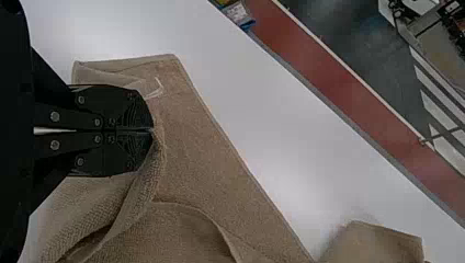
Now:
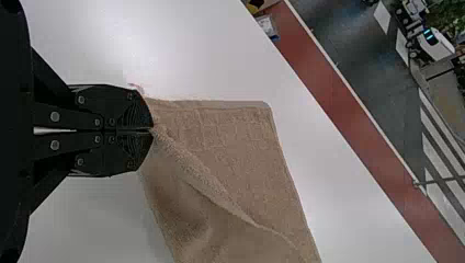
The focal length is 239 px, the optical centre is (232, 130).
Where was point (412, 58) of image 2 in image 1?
[398, 17]
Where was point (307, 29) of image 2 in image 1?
[283, 8]
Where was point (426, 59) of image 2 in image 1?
[411, 16]
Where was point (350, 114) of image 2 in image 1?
[342, 85]
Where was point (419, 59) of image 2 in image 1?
[405, 17]
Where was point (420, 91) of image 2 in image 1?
[411, 49]
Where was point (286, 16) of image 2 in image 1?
[260, 0]
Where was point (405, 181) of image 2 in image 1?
[410, 140]
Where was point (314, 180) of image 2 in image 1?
[292, 147]
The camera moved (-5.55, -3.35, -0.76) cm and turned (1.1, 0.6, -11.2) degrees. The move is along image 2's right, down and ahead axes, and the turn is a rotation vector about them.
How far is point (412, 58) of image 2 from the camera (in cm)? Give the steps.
In image 1: (398, 17)
Lens distortion: small
Corrected for the turn = (398, 17) rotated by (-1.1, -0.6, 11.2) degrees = (411, 57)
Disparity in x = 411 - 412 = -1 px, too small to triangulate
Estimated depth ≈ 595.9 cm
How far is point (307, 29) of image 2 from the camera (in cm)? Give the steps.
In image 1: (283, 8)
Lens distortion: small
Corrected for the turn = (283, 8) rotated by (-1.1, -0.6, 11.2) degrees = (302, 26)
Disparity in x = 302 - 307 = -5 px, too small to triangulate
Estimated depth ≈ 280.0 cm
